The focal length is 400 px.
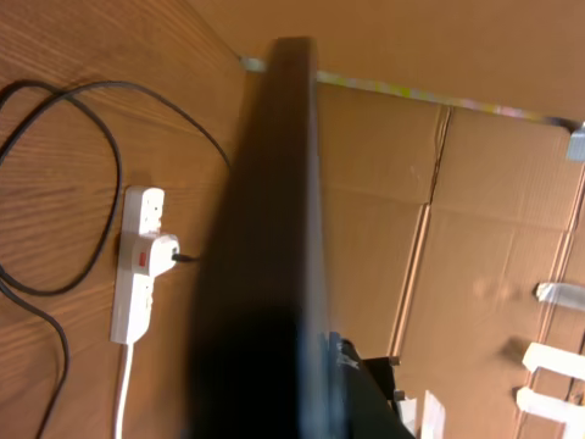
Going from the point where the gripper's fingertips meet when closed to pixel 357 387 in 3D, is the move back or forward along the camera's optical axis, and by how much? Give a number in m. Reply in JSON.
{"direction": "back", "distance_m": 0.026}

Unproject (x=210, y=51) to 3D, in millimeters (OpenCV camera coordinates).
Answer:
(-135, -277, 664)

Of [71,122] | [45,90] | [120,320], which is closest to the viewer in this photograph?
[45,90]

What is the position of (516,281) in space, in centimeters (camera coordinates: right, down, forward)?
(49.4, 13.6, 83.9)

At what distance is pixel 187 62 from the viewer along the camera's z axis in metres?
0.594

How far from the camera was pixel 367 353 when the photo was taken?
900mm

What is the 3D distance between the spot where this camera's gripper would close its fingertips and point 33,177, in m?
0.352

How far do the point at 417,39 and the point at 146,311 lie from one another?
0.541m

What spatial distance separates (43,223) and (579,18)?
1.971ft

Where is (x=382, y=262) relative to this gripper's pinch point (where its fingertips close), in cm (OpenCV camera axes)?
(19.6, 6.3, 78.0)

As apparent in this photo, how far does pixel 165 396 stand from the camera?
0.754 meters

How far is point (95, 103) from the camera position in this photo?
1.360 ft

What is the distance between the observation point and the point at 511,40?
1.664ft

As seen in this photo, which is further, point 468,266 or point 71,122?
point 468,266

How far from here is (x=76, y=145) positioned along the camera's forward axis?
39.8 centimetres

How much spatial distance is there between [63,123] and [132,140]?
0.384ft

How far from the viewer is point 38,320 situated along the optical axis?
1.290ft

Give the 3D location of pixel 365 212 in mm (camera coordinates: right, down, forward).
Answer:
(162, -15, 872)

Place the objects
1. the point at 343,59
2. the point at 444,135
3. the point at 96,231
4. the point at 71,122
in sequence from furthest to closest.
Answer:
1. the point at 444,135
2. the point at 343,59
3. the point at 96,231
4. the point at 71,122

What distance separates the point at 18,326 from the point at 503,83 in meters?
0.766

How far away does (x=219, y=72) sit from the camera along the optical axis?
72.2 centimetres

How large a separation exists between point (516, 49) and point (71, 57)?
0.543 meters

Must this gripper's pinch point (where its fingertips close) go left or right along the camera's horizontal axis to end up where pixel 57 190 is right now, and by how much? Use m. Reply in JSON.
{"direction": "left", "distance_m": 0.226}

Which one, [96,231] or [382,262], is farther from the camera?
[382,262]

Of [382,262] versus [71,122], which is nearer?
[71,122]

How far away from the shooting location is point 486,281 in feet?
2.782

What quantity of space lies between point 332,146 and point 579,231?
0.565 meters
